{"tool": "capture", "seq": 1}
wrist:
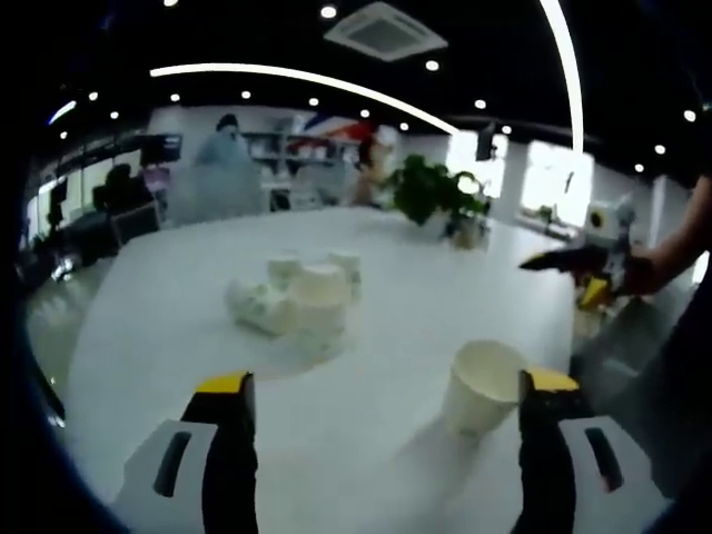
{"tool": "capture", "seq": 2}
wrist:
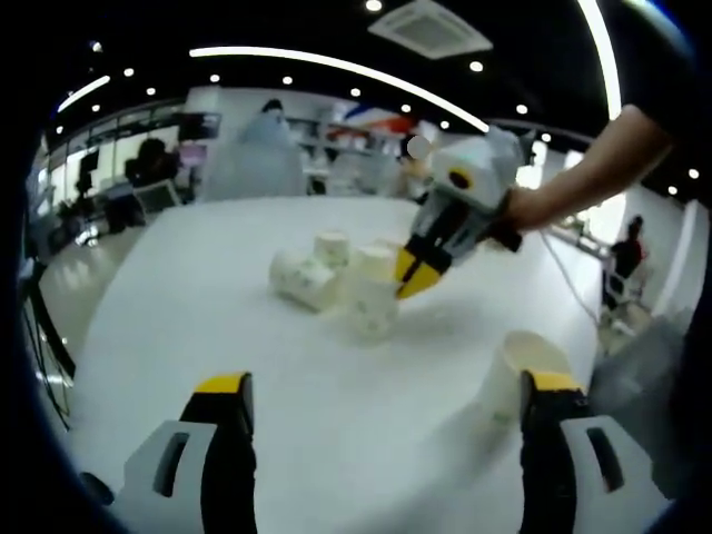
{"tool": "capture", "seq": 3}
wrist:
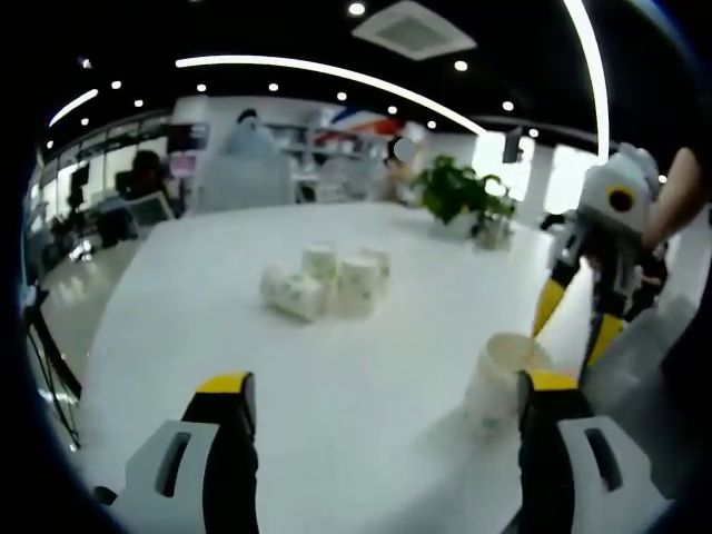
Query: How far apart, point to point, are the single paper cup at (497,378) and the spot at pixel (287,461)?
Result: approx. 18.8cm
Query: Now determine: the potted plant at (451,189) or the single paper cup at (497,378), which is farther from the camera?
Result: the potted plant
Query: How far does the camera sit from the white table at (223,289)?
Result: approx. 35.3cm
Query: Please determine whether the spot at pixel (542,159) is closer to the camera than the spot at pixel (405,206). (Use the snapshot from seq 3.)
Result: no
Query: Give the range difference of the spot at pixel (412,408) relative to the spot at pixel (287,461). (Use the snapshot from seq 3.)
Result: approx. 7.4cm
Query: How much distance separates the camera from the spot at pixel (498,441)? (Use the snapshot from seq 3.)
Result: approx. 17.7cm
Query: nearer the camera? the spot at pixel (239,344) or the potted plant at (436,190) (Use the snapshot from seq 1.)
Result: the spot at pixel (239,344)
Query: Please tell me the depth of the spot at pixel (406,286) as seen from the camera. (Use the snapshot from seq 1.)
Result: approx. 48.0cm
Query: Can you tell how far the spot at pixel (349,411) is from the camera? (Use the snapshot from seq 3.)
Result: approx. 20.6cm
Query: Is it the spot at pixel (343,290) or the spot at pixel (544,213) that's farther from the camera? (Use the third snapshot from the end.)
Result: the spot at pixel (544,213)
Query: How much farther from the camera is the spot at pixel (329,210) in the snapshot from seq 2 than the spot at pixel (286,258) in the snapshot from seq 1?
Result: 52.9cm
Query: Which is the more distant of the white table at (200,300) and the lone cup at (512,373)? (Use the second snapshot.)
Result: the white table
